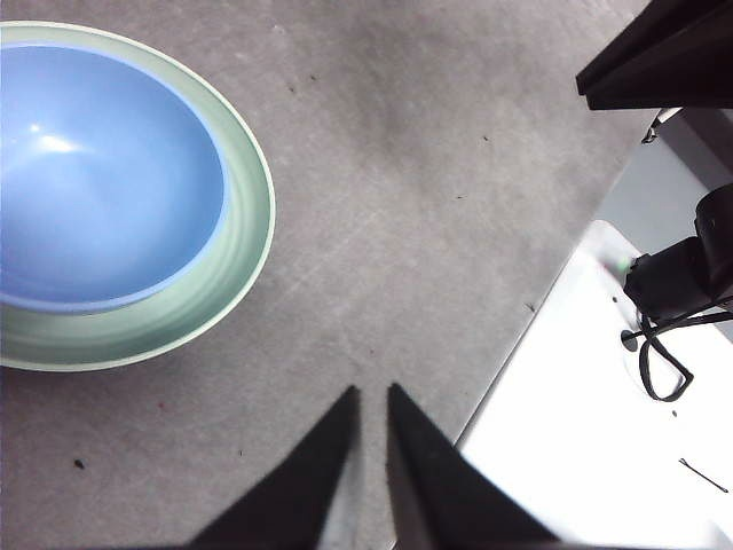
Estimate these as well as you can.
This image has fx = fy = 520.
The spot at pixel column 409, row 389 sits 0.340 m from the camera.
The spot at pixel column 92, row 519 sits 0.238 m from the camera.
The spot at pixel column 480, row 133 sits 0.472 m from the camera.
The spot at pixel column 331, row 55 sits 0.419 m from the camera.
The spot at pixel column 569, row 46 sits 0.608 m from the camera.
